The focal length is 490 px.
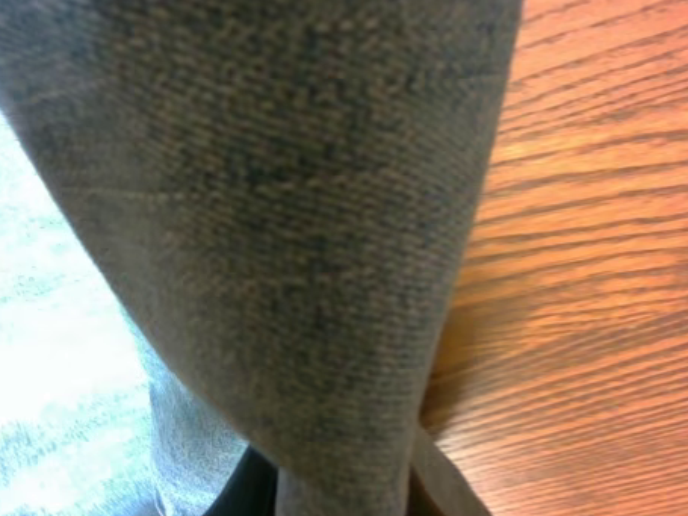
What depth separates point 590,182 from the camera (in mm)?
162

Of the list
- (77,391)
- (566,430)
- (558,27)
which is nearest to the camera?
(558,27)

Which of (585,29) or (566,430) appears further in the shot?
(566,430)

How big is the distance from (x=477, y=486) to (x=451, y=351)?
6.1 cm

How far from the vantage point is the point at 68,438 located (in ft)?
0.563

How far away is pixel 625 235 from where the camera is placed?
16.7 centimetres

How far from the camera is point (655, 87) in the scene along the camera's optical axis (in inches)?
6.05

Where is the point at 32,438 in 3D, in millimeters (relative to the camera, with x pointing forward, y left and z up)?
(172, 112, -65)

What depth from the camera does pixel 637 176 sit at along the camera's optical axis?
161 millimetres

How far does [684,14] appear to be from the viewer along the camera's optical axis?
14.8cm

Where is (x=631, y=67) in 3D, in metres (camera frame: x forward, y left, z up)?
(0.152, -0.088, 0.058)

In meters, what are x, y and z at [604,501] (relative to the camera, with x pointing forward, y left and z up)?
(0.198, -0.103, -0.097)

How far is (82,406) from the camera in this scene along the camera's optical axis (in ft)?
0.556

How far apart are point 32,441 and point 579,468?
8.10 inches

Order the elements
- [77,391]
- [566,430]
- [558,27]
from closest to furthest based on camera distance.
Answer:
[558,27] → [77,391] → [566,430]

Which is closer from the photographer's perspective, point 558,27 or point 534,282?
point 558,27

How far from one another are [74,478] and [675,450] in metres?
0.225

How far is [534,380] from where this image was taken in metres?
0.183

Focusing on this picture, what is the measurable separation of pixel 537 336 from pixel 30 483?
0.631 ft

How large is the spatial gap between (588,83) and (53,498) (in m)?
0.233

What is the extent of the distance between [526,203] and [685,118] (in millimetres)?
54

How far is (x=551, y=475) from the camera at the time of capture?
19.5 centimetres

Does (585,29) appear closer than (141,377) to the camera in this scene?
Yes
